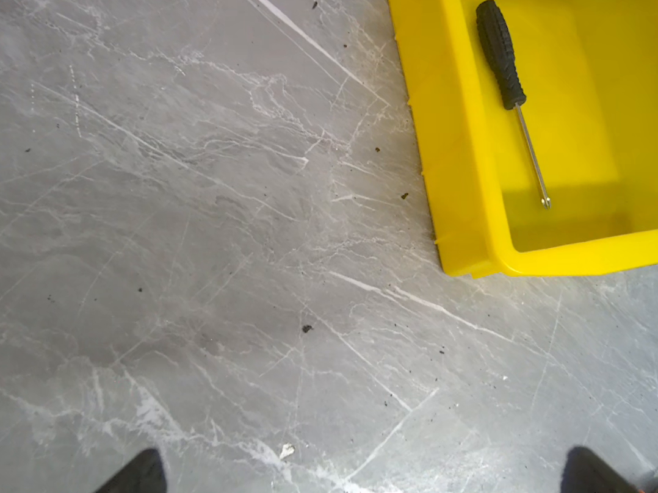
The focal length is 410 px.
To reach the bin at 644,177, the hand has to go right.
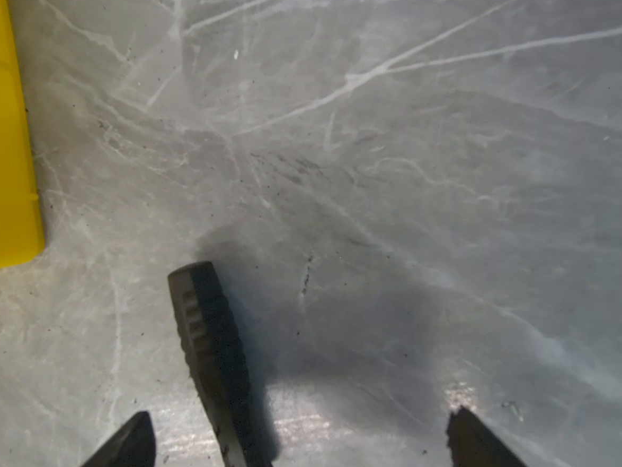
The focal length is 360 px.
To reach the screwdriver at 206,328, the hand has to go left.
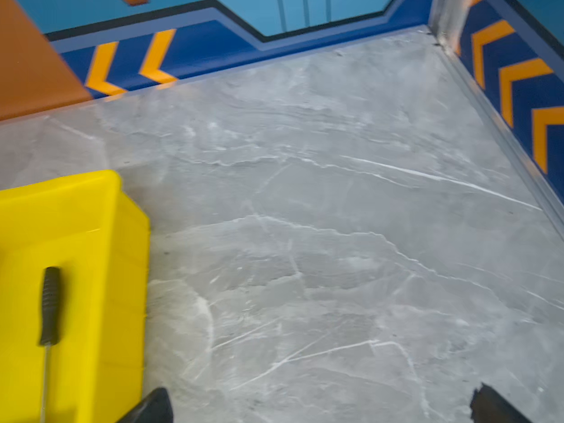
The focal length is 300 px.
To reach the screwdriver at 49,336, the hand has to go left.
